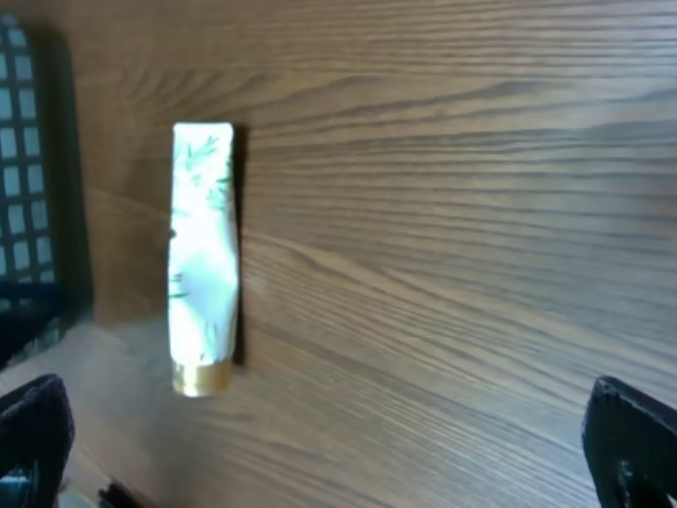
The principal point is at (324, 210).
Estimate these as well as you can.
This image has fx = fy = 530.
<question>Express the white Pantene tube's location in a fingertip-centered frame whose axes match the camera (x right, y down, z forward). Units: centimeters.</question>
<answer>[-9.0, -1.5, 30.4]</answer>
